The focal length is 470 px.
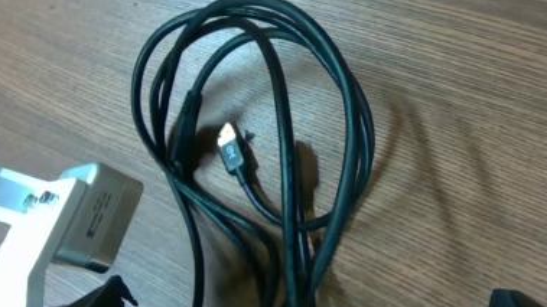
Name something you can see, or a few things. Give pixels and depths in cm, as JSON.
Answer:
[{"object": "silvery plug", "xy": [231, 153], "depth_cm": 28.2}, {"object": "white bracket", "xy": [41, 228], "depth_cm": 19.0}]

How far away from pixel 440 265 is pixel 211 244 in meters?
0.13

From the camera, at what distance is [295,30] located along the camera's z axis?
0.25 metres

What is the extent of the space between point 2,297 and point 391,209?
0.18m

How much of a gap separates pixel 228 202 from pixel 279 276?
53mm

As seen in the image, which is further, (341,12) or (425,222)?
(341,12)

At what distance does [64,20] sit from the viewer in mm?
353

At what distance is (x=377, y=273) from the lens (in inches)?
9.75

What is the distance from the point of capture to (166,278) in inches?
11.80

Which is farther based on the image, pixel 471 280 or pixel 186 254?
pixel 186 254

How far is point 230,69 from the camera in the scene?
294 millimetres

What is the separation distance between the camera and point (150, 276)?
30.5 cm

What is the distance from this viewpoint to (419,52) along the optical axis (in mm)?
248

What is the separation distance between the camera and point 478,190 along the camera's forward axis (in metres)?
0.23

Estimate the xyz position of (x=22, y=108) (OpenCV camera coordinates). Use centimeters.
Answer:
(-18.6, -3.4, 36.2)

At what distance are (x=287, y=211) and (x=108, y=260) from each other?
8.4 centimetres

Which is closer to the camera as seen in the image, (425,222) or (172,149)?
(425,222)

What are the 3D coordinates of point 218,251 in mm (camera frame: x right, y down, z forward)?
(-32, 59, 287)
